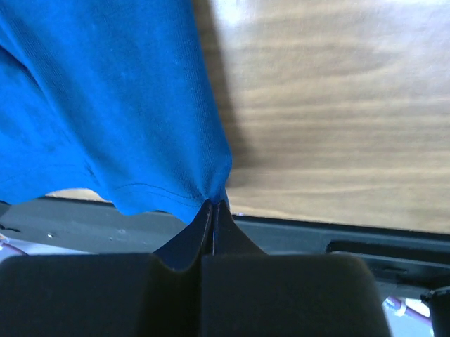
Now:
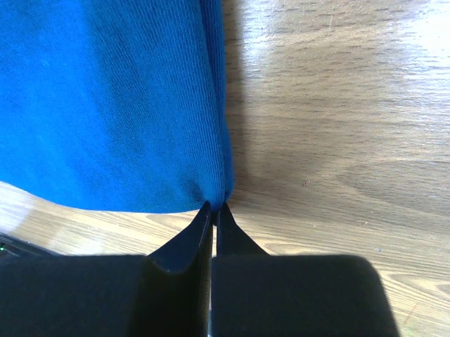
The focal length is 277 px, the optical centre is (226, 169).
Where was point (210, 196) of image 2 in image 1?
moved
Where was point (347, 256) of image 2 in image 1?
on the gripper
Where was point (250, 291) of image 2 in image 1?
on the gripper
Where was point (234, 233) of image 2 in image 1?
on the gripper
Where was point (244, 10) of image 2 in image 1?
out of view
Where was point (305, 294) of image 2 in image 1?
on the gripper
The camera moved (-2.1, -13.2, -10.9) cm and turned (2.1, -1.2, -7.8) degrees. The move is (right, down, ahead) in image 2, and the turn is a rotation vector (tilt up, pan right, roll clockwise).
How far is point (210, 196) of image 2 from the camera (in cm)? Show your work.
Match in image 1: it moved, so can't triangulate
Depth by eye ~ 12.9 cm
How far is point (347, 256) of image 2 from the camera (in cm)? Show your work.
Match in image 1: it moves with the camera, so can't triangulate
Depth by eye ~ 3.5 cm
